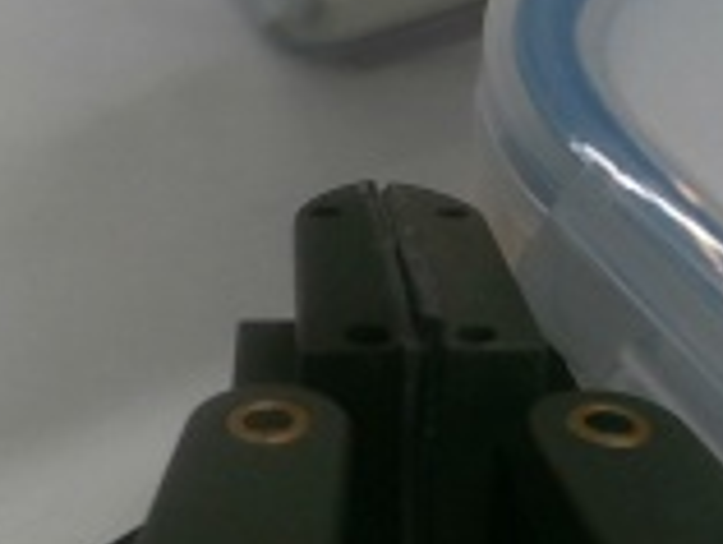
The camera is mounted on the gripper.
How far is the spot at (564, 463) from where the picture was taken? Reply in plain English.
Looking through the camera, the spot at (564, 463) is about 7.3 cm away.
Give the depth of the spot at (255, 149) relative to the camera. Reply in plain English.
From where the picture was taken, the spot at (255, 149) is about 15.0 cm away.
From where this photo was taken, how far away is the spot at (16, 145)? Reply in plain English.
From the lens, the spot at (16, 145) is about 14.5 cm away.
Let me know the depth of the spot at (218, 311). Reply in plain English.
The spot at (218, 311) lies at roughly 13.6 cm from the camera.
